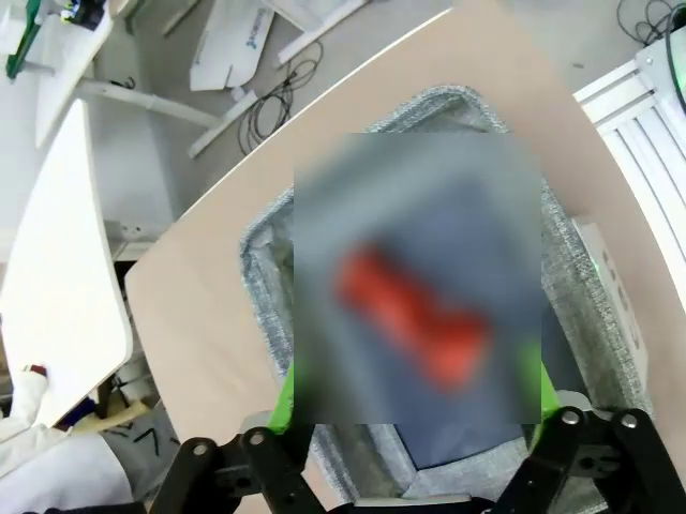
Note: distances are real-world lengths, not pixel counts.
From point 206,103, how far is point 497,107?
172.9 centimetres

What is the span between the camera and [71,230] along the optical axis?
645mm

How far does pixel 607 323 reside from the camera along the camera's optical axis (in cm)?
17.4

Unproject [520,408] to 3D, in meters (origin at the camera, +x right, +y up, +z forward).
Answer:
(0.049, -0.041, 0.096)

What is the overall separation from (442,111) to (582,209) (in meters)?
0.127

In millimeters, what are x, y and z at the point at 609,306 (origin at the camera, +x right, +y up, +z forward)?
(143, -24, 174)

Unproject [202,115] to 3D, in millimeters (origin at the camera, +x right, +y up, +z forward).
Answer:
(-594, 620, 1478)

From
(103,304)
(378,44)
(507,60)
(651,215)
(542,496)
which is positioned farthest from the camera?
(378,44)

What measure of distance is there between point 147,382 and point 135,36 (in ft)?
7.419

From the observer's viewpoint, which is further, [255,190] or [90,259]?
[90,259]

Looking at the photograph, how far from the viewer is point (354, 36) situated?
1.305 metres

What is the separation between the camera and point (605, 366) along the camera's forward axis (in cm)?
22.7

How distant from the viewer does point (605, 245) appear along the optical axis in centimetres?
23.4

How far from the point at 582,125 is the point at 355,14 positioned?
137.2cm

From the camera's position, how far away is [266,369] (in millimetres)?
392

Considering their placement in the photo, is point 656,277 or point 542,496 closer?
point 542,496

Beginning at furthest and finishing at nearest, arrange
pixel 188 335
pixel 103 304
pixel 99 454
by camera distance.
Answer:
pixel 99 454 → pixel 103 304 → pixel 188 335

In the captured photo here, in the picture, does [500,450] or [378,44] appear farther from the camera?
[378,44]

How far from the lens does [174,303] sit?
0.464 m

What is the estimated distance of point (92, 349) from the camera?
0.608m

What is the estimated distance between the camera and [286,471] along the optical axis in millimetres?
86

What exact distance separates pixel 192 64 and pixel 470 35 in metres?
1.924

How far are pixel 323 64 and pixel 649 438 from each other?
5.048 feet
